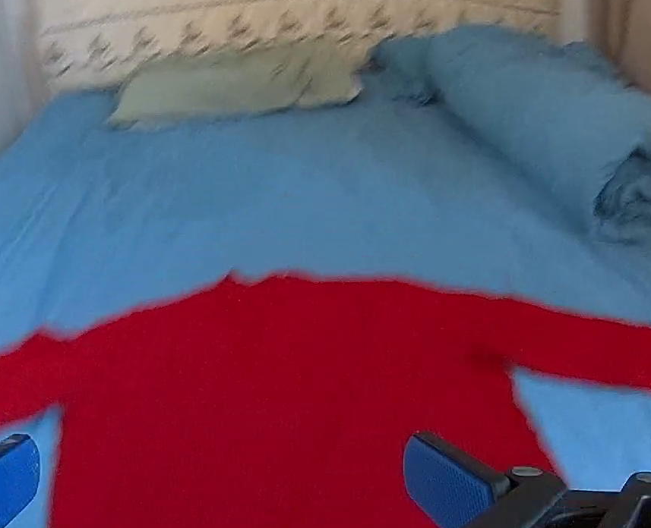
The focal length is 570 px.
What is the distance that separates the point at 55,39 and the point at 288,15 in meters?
0.771

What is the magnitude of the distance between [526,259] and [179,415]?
0.526 m

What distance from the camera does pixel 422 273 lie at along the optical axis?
2.430 ft

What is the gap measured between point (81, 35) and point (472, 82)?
4.092 feet

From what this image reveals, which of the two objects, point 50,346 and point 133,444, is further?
point 50,346

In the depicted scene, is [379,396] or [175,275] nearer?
[379,396]

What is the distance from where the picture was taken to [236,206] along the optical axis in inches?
36.20

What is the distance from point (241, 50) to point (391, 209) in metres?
0.960

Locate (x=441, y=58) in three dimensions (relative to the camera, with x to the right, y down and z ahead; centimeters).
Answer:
(30.4, -51.4, 133.8)

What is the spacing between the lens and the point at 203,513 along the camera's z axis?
40.2 cm

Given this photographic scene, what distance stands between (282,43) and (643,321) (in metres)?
1.351

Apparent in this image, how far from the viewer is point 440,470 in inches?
4.64

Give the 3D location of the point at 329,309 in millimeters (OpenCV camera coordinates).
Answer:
(5, 53, 664)

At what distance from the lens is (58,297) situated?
2.237ft

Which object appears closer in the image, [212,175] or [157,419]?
[157,419]

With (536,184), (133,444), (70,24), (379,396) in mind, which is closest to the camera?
(133,444)

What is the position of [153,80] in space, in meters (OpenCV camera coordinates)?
(-0.449, -0.505, 1.430)

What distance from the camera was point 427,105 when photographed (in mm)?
1442

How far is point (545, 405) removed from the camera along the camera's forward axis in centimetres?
52.6

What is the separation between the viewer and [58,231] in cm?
84.6

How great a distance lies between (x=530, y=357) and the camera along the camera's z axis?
0.586 meters

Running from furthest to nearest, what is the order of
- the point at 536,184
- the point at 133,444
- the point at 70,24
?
the point at 70,24 → the point at 536,184 → the point at 133,444

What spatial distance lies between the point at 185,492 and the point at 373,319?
12.00 inches
